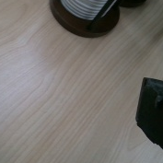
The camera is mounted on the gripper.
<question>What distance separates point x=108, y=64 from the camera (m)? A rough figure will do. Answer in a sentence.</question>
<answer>The distance from the camera to point x=108, y=64 is 0.29 metres.</answer>
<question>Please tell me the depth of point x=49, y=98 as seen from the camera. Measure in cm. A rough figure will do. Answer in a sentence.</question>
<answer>The range from the camera to point x=49, y=98 is 23 centimetres.</answer>
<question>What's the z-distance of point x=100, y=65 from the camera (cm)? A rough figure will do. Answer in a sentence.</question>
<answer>Seen from the camera, point x=100, y=65 lies at a depth of 28 centimetres.</answer>
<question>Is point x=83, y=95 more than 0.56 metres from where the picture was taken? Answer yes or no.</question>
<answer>No</answer>
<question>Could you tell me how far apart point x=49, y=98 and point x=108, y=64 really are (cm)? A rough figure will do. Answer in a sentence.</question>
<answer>The distance of point x=49, y=98 from point x=108, y=64 is about 10 centimetres.</answer>
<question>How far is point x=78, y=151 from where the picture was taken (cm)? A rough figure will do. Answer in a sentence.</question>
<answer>The distance from the camera to point x=78, y=151 is 22 centimetres.</answer>
